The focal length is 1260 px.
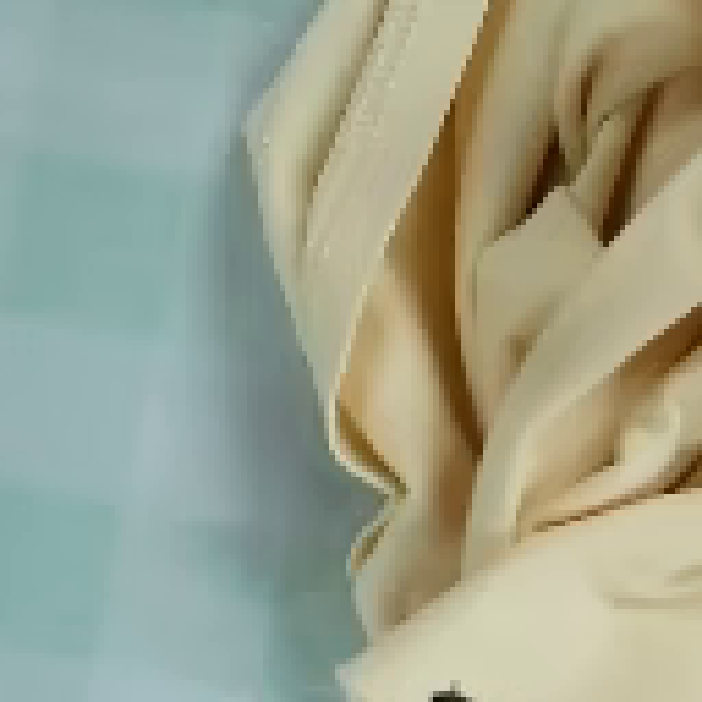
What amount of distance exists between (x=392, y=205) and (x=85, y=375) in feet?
0.295

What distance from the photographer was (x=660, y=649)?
0.244m

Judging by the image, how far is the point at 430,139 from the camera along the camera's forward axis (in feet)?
0.826

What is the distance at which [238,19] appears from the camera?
11.94 inches

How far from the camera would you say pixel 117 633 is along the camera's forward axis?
0.292 metres

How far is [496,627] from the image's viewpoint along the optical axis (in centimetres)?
23.4

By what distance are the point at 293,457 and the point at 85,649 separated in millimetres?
68

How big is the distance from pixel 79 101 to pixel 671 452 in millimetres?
157

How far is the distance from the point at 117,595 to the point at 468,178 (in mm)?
125

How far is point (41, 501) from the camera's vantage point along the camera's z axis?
29.2cm

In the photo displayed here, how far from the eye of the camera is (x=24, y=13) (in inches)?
11.70

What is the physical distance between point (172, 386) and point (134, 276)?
0.027 meters

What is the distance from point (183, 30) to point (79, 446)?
3.97 inches

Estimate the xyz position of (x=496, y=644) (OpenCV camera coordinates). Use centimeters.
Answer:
(2.7, 5.4, 23.4)

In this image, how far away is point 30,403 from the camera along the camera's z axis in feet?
0.960

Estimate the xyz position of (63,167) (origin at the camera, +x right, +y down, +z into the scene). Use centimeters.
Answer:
(-6.8, -4.4, 29.6)

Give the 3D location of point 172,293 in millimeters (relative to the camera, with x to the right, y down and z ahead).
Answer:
(-42, -14, 298)

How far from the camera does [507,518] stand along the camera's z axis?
0.235m
